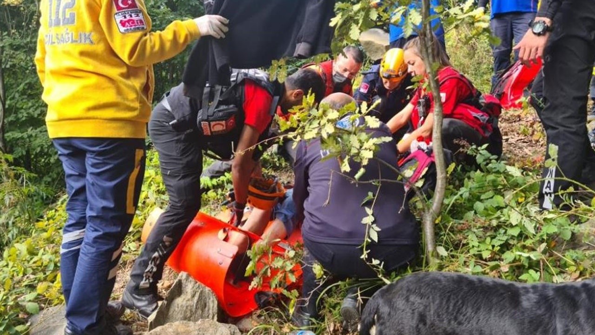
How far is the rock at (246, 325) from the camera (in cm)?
324.8
